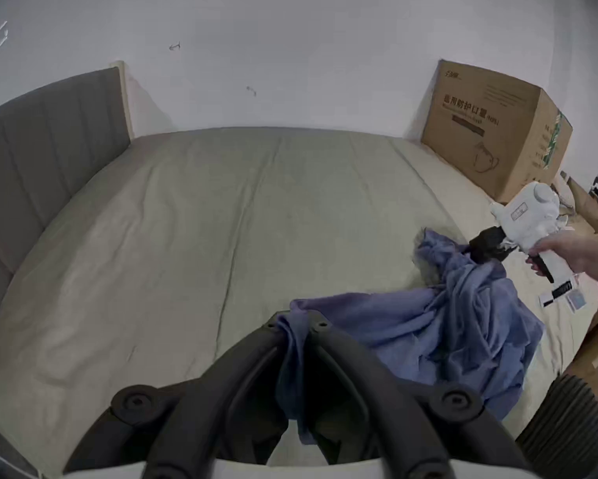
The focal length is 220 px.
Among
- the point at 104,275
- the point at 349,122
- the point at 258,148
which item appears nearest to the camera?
the point at 104,275

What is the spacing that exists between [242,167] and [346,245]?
37.4 centimetres

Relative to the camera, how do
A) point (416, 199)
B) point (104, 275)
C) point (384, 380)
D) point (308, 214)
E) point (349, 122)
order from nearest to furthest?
point (384, 380), point (104, 275), point (308, 214), point (416, 199), point (349, 122)

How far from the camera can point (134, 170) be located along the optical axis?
0.551 metres

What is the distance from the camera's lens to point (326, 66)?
77.2 centimetres

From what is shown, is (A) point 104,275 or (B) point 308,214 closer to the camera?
(A) point 104,275

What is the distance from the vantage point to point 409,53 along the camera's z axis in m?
0.735

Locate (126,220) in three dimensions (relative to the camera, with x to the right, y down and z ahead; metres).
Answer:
(-0.372, -0.034, 0.386)

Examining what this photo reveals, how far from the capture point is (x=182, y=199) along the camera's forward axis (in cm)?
45.4

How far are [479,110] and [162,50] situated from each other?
1383mm

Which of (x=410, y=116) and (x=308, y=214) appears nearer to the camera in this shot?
(x=308, y=214)

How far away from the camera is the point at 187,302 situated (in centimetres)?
28.2

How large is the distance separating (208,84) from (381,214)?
34.28 inches

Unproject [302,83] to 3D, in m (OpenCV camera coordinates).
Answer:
(0.016, -0.677, 0.816)

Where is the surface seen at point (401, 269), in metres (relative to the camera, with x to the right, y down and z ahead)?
(0.179, 0.054, 0.362)

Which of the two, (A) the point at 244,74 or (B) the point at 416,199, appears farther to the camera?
(A) the point at 244,74

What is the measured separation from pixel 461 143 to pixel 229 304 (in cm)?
112.1

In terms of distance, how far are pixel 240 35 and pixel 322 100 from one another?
18.58 inches

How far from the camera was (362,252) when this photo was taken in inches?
15.22

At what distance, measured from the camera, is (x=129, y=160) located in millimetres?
607

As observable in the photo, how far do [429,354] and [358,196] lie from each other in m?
0.383

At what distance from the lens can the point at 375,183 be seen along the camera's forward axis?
585mm

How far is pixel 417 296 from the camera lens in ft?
0.909
